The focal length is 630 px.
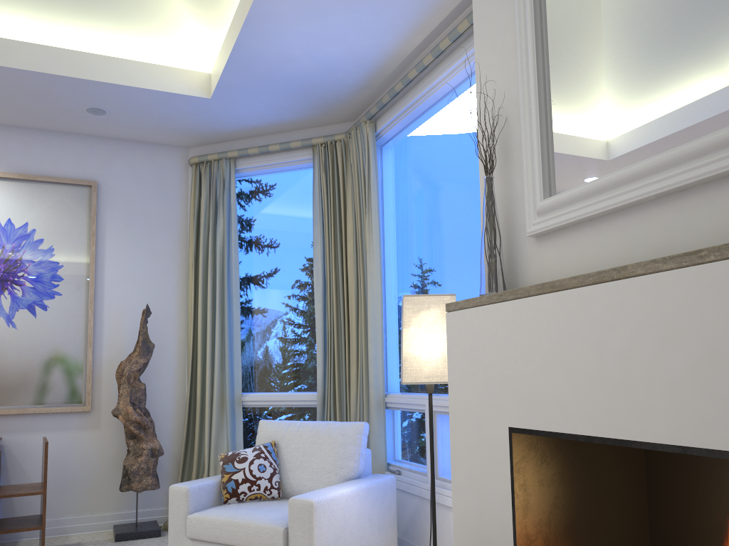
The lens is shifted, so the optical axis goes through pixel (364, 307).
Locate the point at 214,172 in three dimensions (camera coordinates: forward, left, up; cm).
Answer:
(418, 99, 89)

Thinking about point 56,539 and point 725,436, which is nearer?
point 725,436

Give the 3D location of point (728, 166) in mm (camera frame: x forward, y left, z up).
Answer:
(1156, -667, 257)

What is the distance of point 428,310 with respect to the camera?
2245 mm

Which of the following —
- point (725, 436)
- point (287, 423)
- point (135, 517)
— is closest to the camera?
point (725, 436)

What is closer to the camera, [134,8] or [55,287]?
[134,8]

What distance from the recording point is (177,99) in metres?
3.58

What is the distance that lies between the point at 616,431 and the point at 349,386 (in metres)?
2.52

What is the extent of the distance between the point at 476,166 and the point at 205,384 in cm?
228

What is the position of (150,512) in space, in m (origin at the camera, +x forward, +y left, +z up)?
(3.99, 1.35, -1.30)

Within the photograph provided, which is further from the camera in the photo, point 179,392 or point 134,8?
point 179,392

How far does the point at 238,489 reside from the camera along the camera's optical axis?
2.85 meters

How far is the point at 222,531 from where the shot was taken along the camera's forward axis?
2596mm

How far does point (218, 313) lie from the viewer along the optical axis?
4.03 meters

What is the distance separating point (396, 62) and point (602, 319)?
2282 millimetres

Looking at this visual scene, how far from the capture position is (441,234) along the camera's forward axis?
10.1ft

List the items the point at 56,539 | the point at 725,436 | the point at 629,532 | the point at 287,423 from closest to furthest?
the point at 725,436, the point at 629,532, the point at 287,423, the point at 56,539

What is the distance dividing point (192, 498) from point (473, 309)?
1.66 metres

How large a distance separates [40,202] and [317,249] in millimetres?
1746

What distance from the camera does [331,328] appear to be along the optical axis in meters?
3.80

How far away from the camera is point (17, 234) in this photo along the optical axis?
12.6 feet

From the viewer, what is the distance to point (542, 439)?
1.66 meters

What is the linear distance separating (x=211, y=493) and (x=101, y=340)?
162cm
